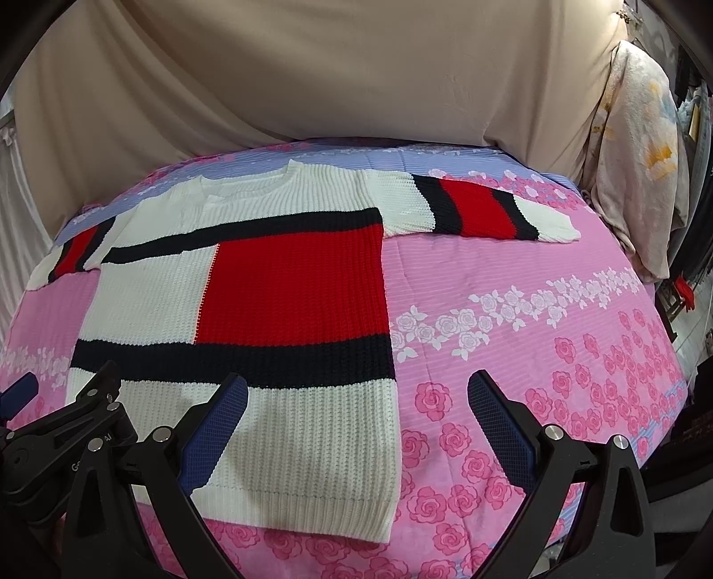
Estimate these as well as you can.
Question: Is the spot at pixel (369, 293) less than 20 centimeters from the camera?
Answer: No

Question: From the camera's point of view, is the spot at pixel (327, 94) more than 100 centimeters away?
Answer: No

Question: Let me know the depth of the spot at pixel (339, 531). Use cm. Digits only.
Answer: 16.4

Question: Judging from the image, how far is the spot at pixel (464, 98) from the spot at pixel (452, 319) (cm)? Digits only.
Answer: 55.1

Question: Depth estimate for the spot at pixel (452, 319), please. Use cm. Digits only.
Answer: 29.4

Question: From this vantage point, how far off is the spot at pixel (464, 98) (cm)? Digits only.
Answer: 48.4

